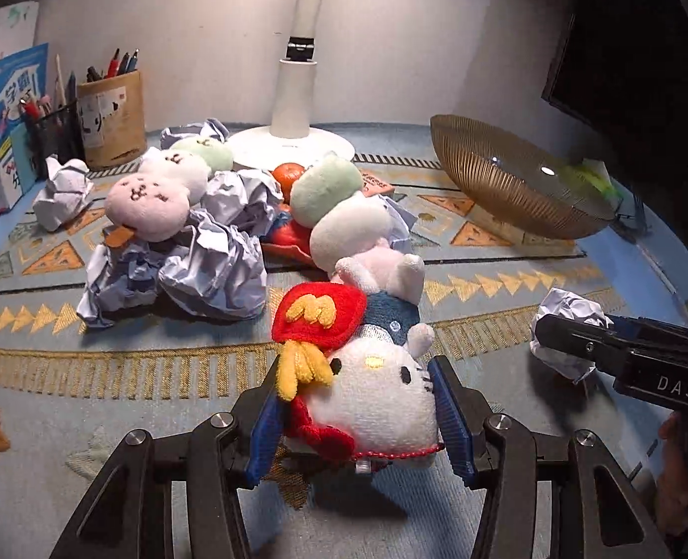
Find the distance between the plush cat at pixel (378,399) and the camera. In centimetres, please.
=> about 9.6 cm
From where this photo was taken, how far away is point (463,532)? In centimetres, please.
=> about 10.0 cm
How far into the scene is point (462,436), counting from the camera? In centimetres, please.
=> about 7.2 cm
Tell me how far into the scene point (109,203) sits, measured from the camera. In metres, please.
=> about 0.128 m
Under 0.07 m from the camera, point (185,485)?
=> no
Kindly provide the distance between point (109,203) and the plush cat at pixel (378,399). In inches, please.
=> about 6.5 in
